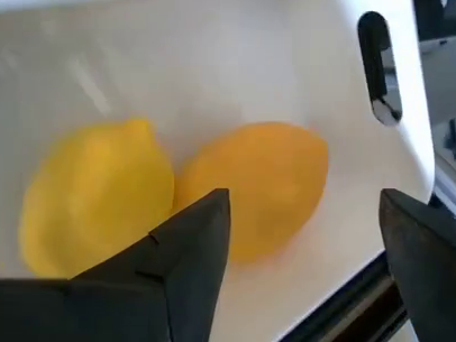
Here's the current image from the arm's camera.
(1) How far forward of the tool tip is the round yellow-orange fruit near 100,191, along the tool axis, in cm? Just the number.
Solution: 1.0
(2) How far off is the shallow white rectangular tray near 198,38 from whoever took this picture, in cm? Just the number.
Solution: 18.3
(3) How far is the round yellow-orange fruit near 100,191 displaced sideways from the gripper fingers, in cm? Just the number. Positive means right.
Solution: -6.8
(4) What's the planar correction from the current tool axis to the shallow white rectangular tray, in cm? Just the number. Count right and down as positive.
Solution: -5.0, -4.3
